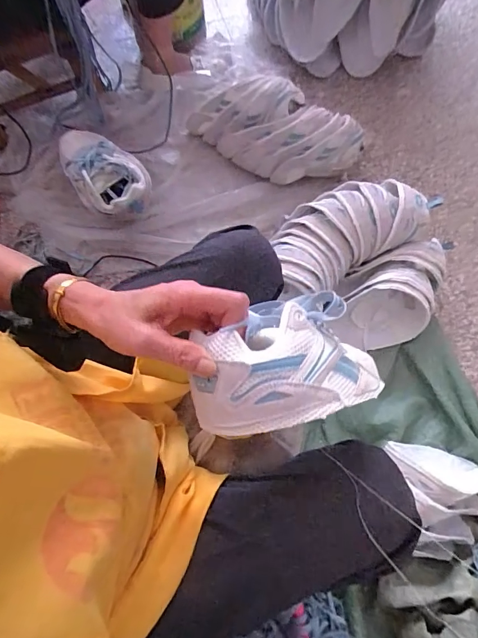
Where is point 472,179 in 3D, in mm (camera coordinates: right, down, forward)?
(602, -358, 1028)

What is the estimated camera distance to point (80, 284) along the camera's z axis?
0.340 m

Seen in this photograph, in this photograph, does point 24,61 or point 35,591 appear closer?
point 35,591

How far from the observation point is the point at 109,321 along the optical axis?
1.022 feet

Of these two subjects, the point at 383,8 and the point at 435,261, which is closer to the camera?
the point at 435,261

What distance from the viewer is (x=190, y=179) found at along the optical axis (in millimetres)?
984

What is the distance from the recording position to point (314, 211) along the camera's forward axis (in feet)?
2.704

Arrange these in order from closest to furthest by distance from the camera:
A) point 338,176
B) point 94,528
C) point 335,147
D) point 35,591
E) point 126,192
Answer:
1. point 35,591
2. point 94,528
3. point 126,192
4. point 335,147
5. point 338,176

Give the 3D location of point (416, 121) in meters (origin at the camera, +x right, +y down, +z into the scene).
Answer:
(0.476, -0.527, 1.068)

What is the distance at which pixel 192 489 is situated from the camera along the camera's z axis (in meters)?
0.436

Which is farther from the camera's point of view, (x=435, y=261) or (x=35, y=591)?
(x=435, y=261)

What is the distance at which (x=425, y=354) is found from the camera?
34.46 inches

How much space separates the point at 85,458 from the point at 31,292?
0.487ft

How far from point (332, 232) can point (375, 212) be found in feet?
0.295

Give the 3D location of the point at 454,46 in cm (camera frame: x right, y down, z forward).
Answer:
(61.1, -77.4, 113.4)

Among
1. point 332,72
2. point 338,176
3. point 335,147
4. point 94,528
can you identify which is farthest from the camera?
point 332,72

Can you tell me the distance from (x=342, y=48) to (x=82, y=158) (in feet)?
2.456

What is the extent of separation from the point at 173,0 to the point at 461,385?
105.1cm

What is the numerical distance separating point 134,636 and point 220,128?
938 mm

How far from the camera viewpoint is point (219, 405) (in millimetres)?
308

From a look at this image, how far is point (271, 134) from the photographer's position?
90.6cm

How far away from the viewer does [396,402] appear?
822mm

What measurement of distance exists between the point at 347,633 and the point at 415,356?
531mm
